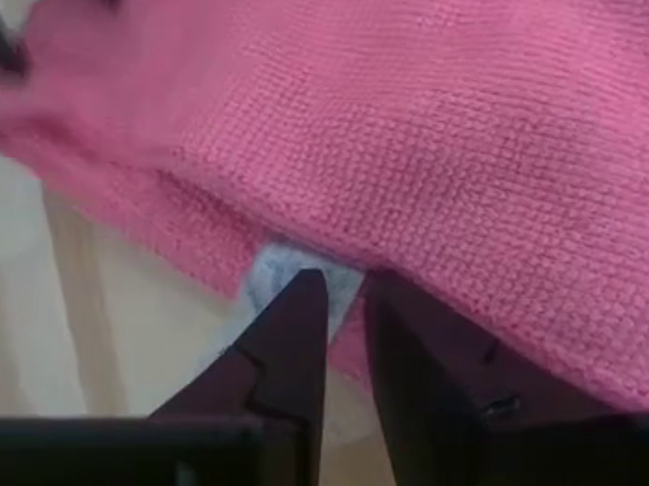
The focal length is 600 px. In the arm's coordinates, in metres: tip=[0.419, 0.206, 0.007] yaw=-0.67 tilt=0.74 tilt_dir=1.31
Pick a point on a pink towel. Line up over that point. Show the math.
Pink towel: pixel (483, 65)
Spot straight below the gripper: (367, 300)
Error right in the image ≈ 0.028 m
Error up in the image ≈ 0.035 m
Image right, in the arm's axes = (cos(yaw), sin(yaw)) = (cos(-0.67), sin(-0.67)) = (0.784, -0.621)
Image up, in the arm's axes = (-sin(yaw), cos(yaw)) = (0.621, 0.784)
Move = error right × image right + error up × image up = 0.028 × (0.784, -0.621) + 0.035 × (0.621, 0.784) = (0.044, 0.010) m
New position = tip + move = (0.419, 0.206) + (0.044, 0.010) = (0.463, 0.216) m
Length of the move = √(0.044² + 0.010²) = 0.045 m
Lined up to begin with (within 0.02 m)? 0.045 ≥ 0.02, so no
